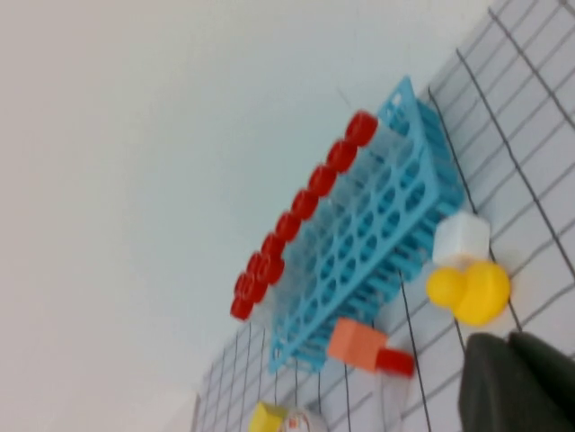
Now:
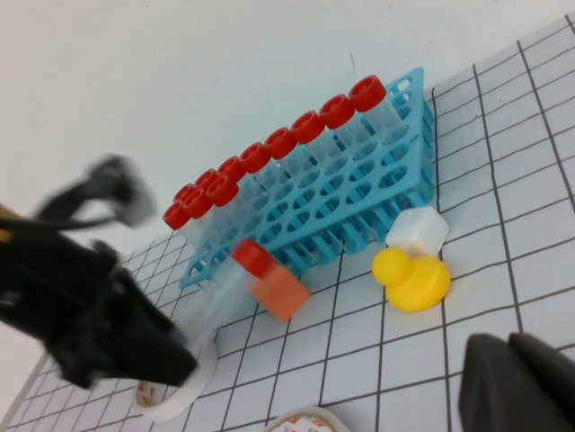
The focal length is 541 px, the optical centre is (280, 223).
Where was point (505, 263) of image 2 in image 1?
[553, 241]
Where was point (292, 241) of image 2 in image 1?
[350, 291]
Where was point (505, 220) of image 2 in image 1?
[538, 197]
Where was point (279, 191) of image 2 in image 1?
[323, 246]
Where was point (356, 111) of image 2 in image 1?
[358, 147]
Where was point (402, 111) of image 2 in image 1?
[403, 126]
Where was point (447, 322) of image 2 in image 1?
[521, 322]
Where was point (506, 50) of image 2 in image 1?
[481, 23]
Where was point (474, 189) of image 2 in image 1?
[499, 175]
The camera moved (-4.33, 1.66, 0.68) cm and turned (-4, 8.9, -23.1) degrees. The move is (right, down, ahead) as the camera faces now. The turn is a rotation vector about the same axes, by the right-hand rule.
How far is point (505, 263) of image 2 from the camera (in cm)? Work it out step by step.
Match in image 1: (553, 241)
Lens distortion: small
Without the rotation = (553, 241) rotated by (4, -8.9, 23.1) degrees = (436, 287)
Parallax in x = 436 - 505 = -69 px
Pixels from centre = 436 - 280 = 156 px
Depth = (focal length * move right - pixels from centre * move ahead) / parallax = (541 * (-4.33) - 156 * 0.68) / (-69) = (-2342.53 - 106.08) / (-69) = -2448.61 / (-69) = 35.5 cm
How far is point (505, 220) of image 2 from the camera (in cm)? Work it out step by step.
Match in image 1: (538, 197)
Lens distortion: small
Without the rotation = (538, 197) rotated by (4, -8.9, 23.1) degrees = (441, 244)
Parallax in x = 441 - 505 = -64 px
Pixels from centre = 441 - 280 = 161 px
Depth = (focal length * move right - pixels from centre * move ahead) / parallax = (541 * (-4.33) - 161 * 0.68) / (-64) = (-2342.53 - 109.48) / (-64) = -2452.01 / (-64) = 38.3 cm
